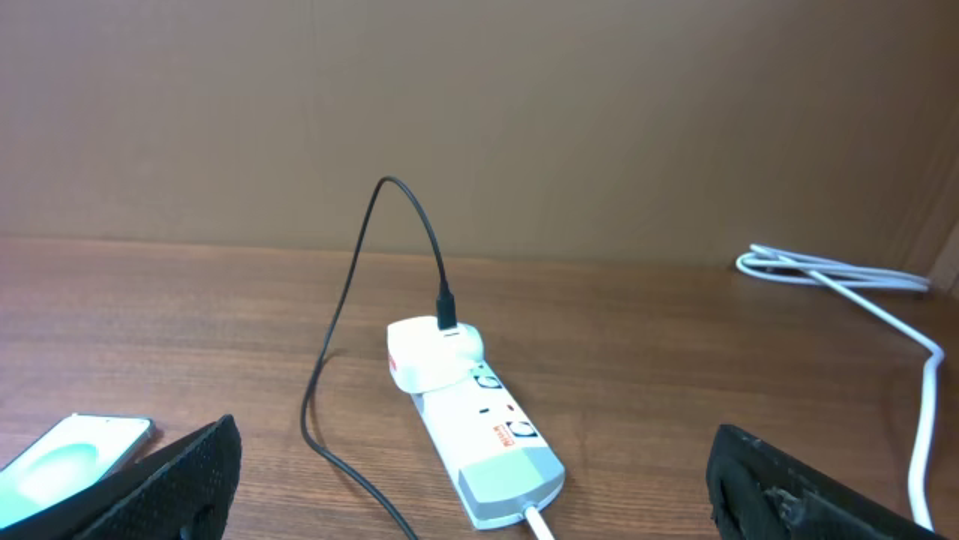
The side of the gripper that the phone is on is the left.
Only counting the approach direction, the phone is forward of the fingertip plane by one hundred sixty-nine millimetres.
